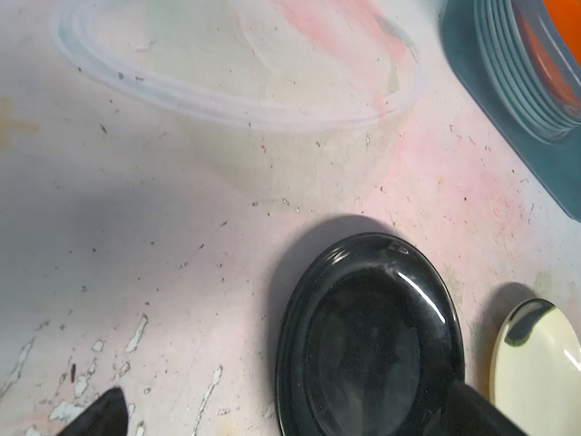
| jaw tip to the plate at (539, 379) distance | 32.4 cm |
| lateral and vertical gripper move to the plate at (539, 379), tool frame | 23.6 cm to the right, 17.5 cm down |
